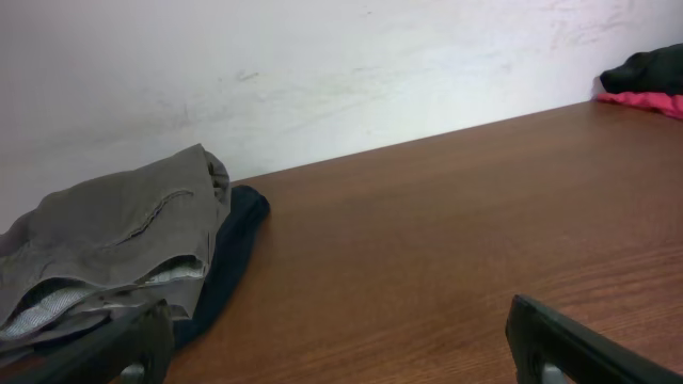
> Left/right offset of the dark garment located at (250, 207) with respect to the end effector?
11.9 centimeters left.
> What's the approach-axis offset to the grey garment located at (139, 218) from the fingertips?
24.6 centimeters.
> Left or right: which way must the jaws travel to line up with the grey garment located at (139, 218)?
Left.
> How much does the wrist need to advance for the fingertips to be even with the dark garment located at (250, 207)?
32.4 centimeters.
